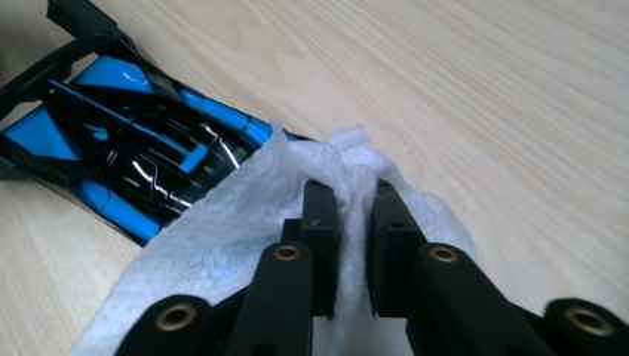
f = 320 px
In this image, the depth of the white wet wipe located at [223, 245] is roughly 3.5 inches.
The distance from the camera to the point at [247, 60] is 7.1 inches.
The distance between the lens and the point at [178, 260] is 3.5 inches.
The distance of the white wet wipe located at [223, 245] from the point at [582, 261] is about 5.4 inches.
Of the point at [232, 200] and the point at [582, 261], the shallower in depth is the point at [232, 200].
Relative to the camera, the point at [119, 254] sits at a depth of 5.1 inches.
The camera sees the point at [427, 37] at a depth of 7.5 inches.
